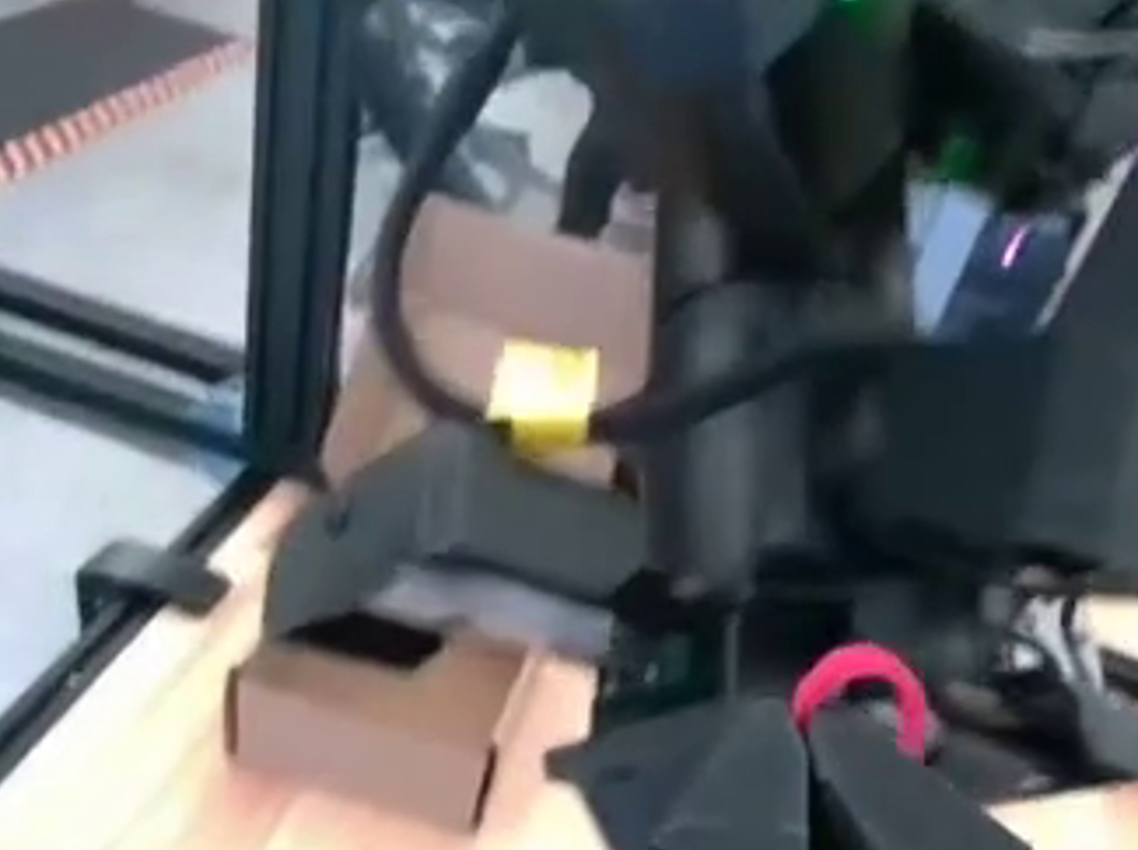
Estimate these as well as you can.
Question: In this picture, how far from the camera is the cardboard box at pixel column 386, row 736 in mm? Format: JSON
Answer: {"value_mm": 429}

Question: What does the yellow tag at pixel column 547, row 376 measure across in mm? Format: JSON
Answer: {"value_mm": 15}

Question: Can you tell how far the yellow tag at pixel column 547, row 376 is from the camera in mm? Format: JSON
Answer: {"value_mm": 166}

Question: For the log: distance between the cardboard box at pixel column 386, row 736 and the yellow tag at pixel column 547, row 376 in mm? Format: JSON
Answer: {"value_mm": 293}

